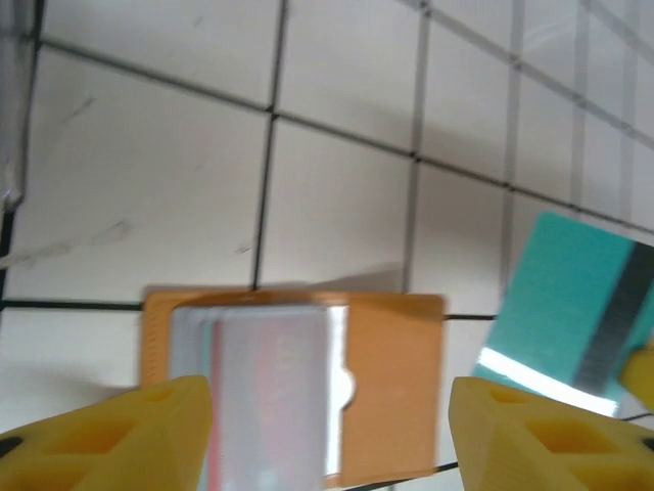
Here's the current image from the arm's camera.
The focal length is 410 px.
Looking at the gripper, is the teal credit card off to its left or its right? -> Right
Determine if the end effector, advanced 0.11 meters along its pointing direction, would still be short of the teal credit card. Reply YES or NO. -> NO
